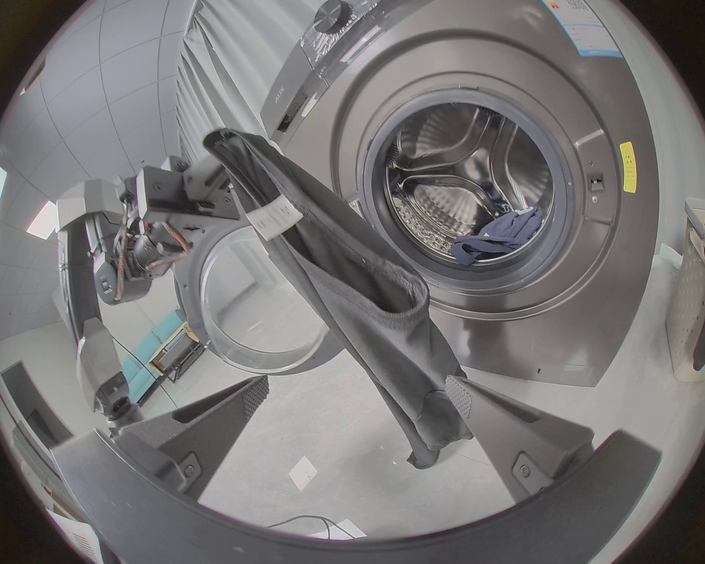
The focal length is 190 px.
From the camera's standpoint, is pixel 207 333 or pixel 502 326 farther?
pixel 207 333

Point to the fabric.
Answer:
(353, 294)

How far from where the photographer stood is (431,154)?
45.5 cm

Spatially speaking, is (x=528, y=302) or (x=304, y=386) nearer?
(x=528, y=302)

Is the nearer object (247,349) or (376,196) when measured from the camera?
(376,196)

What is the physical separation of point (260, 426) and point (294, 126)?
105.0 centimetres

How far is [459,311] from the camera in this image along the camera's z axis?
36.4 cm

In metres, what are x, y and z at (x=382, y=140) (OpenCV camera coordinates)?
(0.045, -0.212, 0.244)

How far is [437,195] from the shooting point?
20.96 inches

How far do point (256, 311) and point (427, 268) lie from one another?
37.2 centimetres

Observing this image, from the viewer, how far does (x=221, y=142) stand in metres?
0.114

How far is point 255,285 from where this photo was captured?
1.209ft

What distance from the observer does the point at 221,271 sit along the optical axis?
342 mm

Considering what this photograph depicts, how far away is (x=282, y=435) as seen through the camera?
1.908 ft

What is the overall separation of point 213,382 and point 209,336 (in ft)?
4.693

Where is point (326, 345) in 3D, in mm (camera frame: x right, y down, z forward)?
(-60, 147, 424)

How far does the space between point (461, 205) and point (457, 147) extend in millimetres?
173

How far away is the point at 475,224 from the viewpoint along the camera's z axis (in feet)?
1.675
